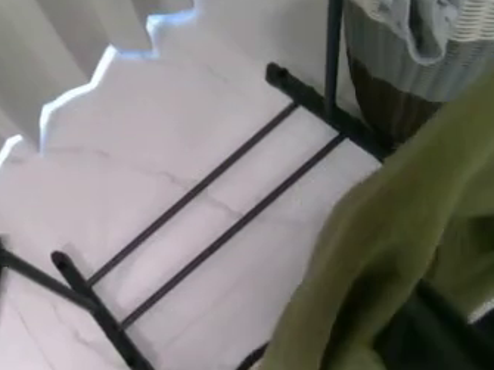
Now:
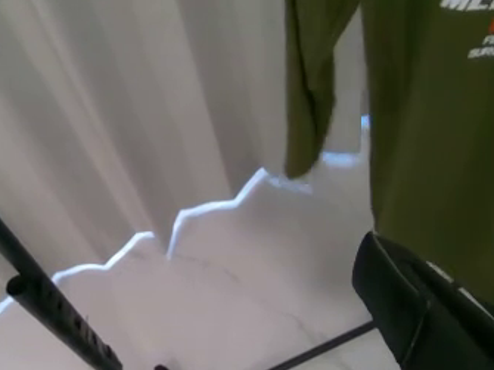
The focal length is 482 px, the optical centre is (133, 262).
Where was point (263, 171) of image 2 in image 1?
[111, 48]
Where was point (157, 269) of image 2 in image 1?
[35, 168]
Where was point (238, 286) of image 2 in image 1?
[111, 161]
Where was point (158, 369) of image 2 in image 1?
[54, 255]
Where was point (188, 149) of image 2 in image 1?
[25, 39]
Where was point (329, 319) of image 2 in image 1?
[195, 166]
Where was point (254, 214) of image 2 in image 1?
[111, 92]
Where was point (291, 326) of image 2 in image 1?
[164, 182]
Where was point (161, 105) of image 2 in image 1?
out of view
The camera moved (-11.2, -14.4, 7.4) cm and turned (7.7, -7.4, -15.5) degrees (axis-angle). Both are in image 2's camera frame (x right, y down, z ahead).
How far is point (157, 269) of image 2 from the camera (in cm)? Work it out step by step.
In image 1: (35, 168)
Lens distortion: small
With the camera's turn undone = (35, 168) rotated by (-7.7, 7.4, 15.5) degrees = (118, 220)
Disparity in y = 220 - 269 = -49 px
Pixels from centre = 220 - 262 = -42 px
Depth = (focal length * move down - pixels from centre * move ahead) / disparity = (482 * (-14.4) - (-42) * 7.4) / (-49) = (-6940.8 - (-310.8)) / (-49) = -6630 / (-49) = 135.3 cm
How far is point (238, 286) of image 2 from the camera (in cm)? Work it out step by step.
In image 1: (111, 161)
Lens distortion: small
With the camera's turn undone = (111, 161) rotated by (-7.7, 7.4, 15.5) degrees = (191, 232)
Disparity in y = 232 - 286 = -54 px
Pixels from centre = 232 - 262 = -30 px
Depth = (focal length * move down - pixels from centre * move ahead) / disparity = (482 * (-14.4) - (-30) * 7.4) / (-54) = (-6940.8 - (-222)) / (-54) = -6718.8 / (-54) = 124.4 cm
